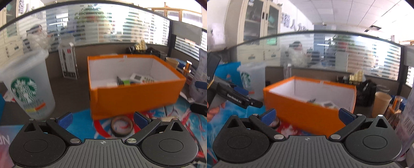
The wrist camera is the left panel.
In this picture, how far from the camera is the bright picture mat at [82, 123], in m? 0.233
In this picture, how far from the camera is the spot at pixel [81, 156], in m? 0.043
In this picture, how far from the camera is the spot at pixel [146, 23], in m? 0.412
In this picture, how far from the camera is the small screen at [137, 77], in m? 0.375
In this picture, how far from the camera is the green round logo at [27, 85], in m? 0.163
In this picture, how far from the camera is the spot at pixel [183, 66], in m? 0.405
